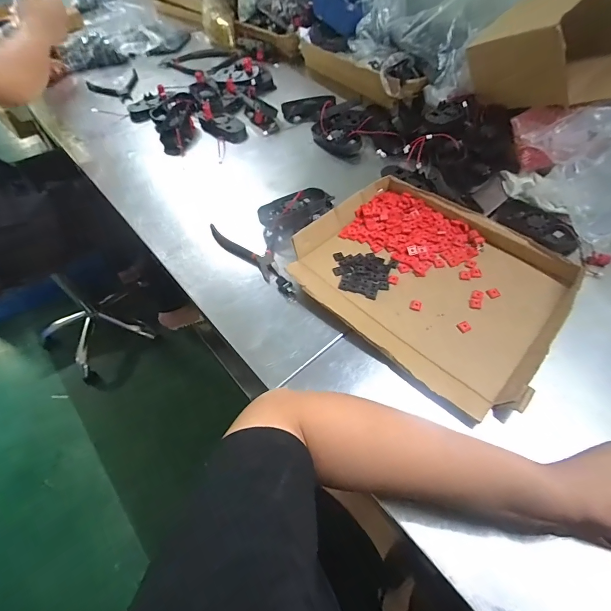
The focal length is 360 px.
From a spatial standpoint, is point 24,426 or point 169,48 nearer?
point 169,48

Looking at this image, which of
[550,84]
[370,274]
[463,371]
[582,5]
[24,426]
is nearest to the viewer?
[463,371]

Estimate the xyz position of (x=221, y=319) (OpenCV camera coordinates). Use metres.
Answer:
(-0.113, 0.018, 0.483)

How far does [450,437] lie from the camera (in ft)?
1.028

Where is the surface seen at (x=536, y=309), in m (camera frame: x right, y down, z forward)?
(0.291, 0.005, 0.450)

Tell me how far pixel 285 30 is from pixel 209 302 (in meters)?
0.823

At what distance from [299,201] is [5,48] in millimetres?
610

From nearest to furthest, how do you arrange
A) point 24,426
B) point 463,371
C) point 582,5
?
point 463,371
point 582,5
point 24,426

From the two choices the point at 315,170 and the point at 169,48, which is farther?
the point at 169,48

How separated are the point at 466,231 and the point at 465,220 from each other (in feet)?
0.060

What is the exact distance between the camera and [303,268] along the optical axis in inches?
19.56

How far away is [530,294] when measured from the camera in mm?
464

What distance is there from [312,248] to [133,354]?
109.3cm

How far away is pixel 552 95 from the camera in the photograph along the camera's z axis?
555 millimetres

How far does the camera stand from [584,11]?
2.326 feet

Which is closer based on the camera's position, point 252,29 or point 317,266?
point 317,266

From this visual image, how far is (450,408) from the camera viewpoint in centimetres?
39.4

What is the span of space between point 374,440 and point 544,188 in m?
0.487

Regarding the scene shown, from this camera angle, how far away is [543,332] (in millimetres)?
427

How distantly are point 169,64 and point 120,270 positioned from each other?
0.820 meters

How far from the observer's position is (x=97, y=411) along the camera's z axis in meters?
1.255

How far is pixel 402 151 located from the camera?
0.664 meters

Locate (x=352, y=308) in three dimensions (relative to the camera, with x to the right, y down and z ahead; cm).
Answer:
(6.1, 0.4, 46.8)
